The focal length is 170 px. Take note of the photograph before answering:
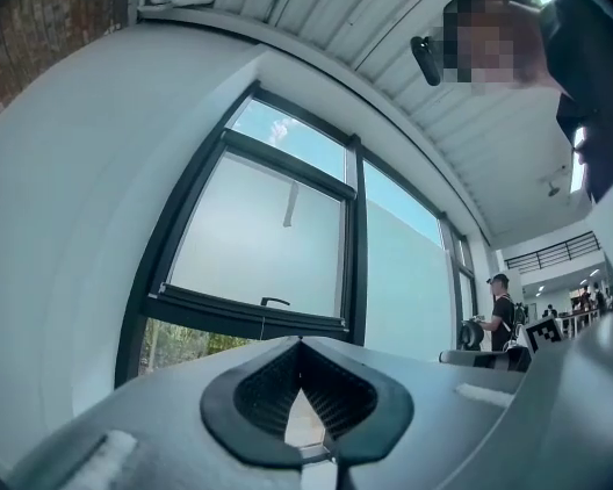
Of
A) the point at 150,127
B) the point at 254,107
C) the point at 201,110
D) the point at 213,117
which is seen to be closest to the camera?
the point at 150,127

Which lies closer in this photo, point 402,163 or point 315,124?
point 315,124

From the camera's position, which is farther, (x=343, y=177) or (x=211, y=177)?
(x=343, y=177)

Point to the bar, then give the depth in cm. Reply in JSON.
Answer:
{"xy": [247, 312], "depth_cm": 58.6}

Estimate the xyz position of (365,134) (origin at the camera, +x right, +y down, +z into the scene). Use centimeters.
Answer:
(51.4, -95.9, 135.3)

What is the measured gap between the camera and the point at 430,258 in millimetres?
1574

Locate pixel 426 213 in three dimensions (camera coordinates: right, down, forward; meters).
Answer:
(1.507, -0.406, 1.972)

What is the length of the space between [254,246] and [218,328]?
36.5 centimetres

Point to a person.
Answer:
(500, 315)

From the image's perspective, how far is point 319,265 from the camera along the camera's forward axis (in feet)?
2.910

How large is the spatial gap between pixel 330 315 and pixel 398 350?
0.633m

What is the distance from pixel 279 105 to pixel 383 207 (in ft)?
3.770

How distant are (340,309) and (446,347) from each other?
154.5 centimetres

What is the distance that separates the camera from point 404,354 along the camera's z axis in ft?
3.331

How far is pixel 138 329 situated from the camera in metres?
0.389

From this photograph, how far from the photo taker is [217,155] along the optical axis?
2.314ft

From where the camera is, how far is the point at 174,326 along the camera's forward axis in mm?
487

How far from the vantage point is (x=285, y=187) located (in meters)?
0.928

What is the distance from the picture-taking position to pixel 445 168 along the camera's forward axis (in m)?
1.561
